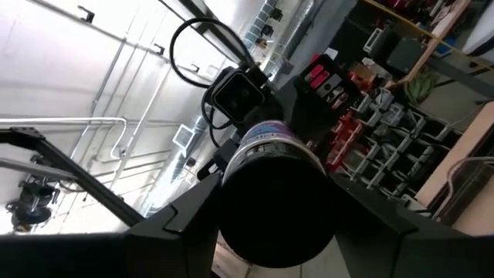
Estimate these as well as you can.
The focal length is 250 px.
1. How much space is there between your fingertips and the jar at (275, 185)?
Approximately 2.4 centimetres.
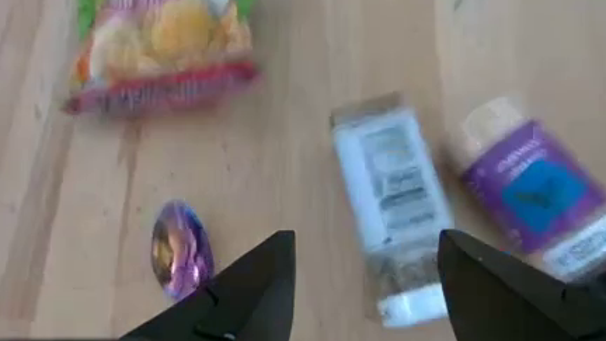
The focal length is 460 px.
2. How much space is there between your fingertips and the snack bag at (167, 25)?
Approximately 19.6 centimetres.
